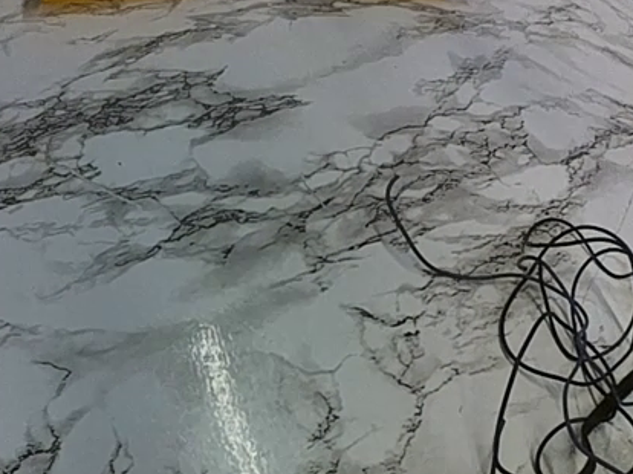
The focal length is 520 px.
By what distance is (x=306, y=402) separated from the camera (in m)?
0.183

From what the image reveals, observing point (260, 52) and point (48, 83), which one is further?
point (260, 52)

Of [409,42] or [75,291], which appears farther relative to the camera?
[409,42]

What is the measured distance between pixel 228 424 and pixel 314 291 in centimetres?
6.7

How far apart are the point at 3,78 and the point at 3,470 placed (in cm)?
24.1

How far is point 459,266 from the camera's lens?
234 mm

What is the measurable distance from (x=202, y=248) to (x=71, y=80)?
153 millimetres

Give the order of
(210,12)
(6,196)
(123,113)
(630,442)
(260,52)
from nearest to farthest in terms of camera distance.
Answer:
1. (630,442)
2. (6,196)
3. (123,113)
4. (260,52)
5. (210,12)

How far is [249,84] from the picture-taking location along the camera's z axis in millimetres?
293

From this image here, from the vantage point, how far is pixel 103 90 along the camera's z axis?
275 millimetres

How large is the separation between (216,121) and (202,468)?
0.178 metres

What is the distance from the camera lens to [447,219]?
25.0 centimetres

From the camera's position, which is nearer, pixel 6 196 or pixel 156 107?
pixel 6 196

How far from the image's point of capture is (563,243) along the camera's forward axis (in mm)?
255

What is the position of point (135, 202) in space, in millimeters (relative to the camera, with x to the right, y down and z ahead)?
(-83, -17, 228)

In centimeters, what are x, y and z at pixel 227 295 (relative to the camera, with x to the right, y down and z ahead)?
(-3.6, 2.4, 20.6)

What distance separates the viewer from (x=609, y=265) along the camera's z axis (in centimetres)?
25.2

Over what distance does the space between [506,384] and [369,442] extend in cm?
6.6

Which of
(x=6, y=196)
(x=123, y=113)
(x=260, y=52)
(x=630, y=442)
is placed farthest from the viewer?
(x=260, y=52)

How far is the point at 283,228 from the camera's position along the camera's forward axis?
0.231 metres

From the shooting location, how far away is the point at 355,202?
0.247 meters

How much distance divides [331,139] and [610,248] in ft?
0.551

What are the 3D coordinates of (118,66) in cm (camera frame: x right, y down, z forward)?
(-12.0, -10.7, 29.1)
